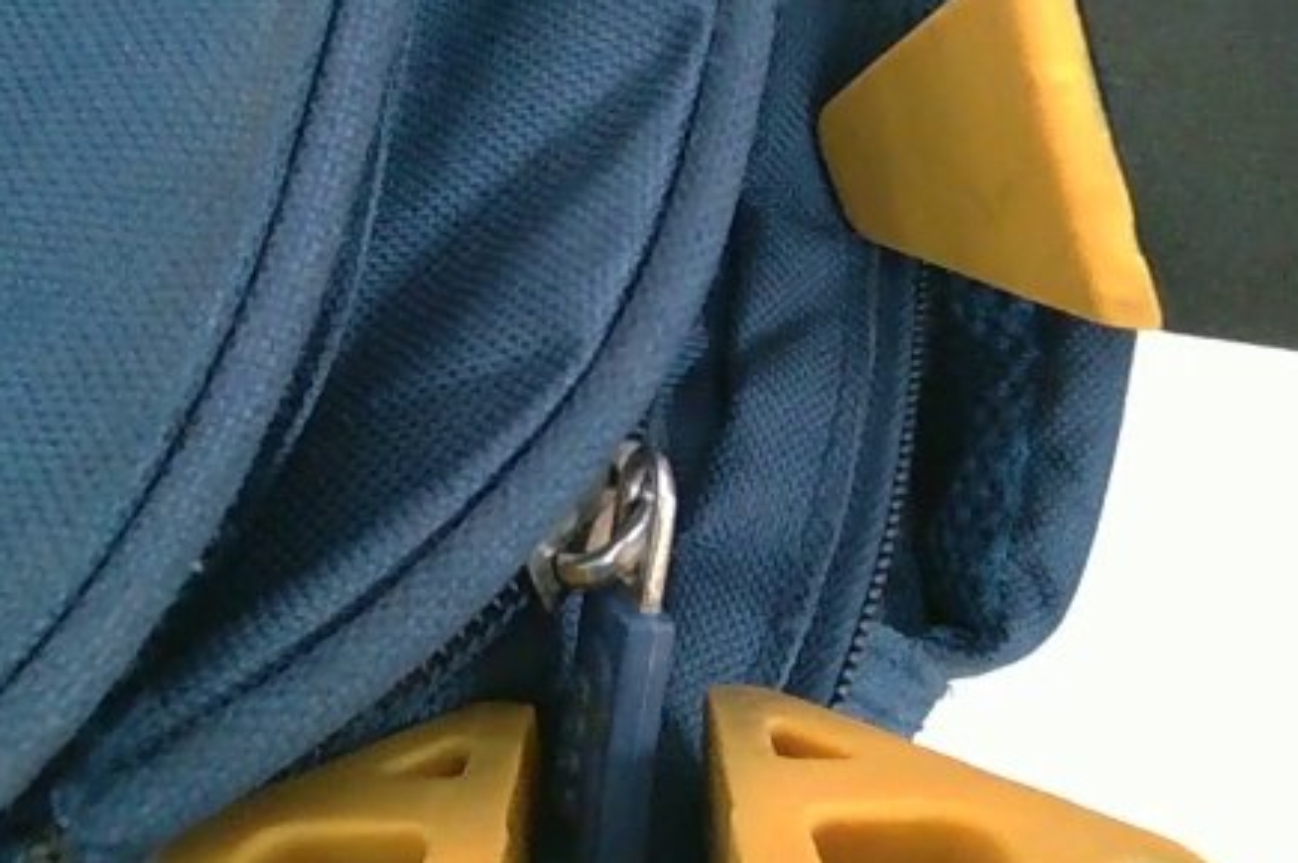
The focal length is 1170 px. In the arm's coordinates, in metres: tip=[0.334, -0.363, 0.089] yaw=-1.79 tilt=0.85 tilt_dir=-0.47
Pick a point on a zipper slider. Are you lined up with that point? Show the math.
Zipper slider: at (608, 552)
Going straight down, the gripper lands at: (611, 743)
Offset right in the image ≈ -0.004 m
Offset up in the image ≈ 0.013 m
Image right, in the arm's axes = (cos(yaw), sin(yaw)) = (cos(-1.79), sin(-1.79)) = (-0.217, -0.976)
Image up, in the arm's axes = (-sin(yaw), cos(yaw)) = (0.976, -0.217)
Move = offset right · image right + offset up · image up = -0.004 · (-0.217, -0.976) + 0.013 · (0.976, -0.217) = (0.014, 0.001) m
New position = tip + move = (0.334, -0.363) + (0.014, 0.001) = (0.348, -0.362) m
Length of the move = √(0.014² + 0.001²) = 0.014 m
Lined up (within 0.02 m)? 0.014 < 0.02, so yes
